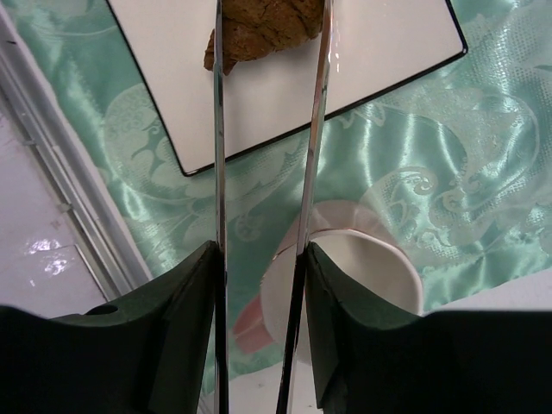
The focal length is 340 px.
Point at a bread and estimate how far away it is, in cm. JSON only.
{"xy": [260, 28], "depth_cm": 20.8}
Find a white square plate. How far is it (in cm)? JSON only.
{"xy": [390, 42], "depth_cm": 22.6}
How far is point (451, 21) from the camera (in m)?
0.216
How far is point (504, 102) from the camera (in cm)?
23.6
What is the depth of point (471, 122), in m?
0.242
